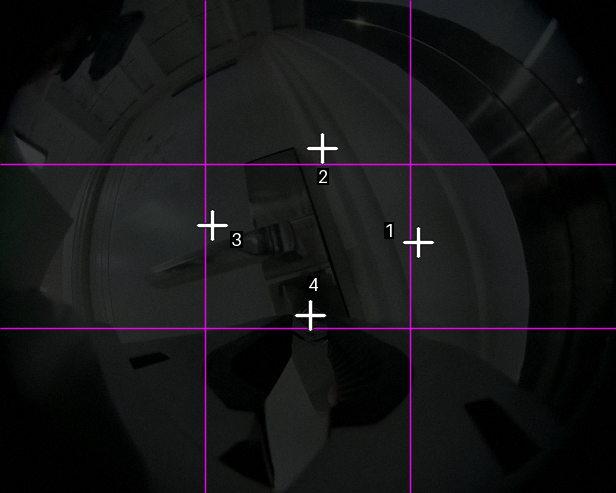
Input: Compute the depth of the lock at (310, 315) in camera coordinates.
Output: 5.0 inches
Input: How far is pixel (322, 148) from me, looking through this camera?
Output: 5.3 inches
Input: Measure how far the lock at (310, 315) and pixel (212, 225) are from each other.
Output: 6.2 inches
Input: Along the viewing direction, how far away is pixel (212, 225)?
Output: 6.3 inches
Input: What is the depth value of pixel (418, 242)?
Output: 4.1 inches
